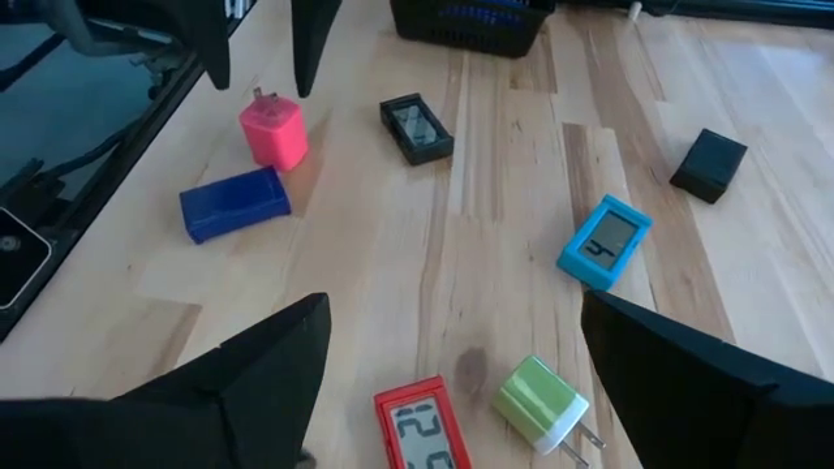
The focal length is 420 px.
> Turn this picture upside down. Is the black block at (705, 173) then on the left or right of the pink block at (270, 117)?
left
> With a barrier placed midway between the pink block at (270, 117) and the black block at (705, 173), which side of it in the image, right or left, would the arm reach to grab the black block at (705, 173)?
right
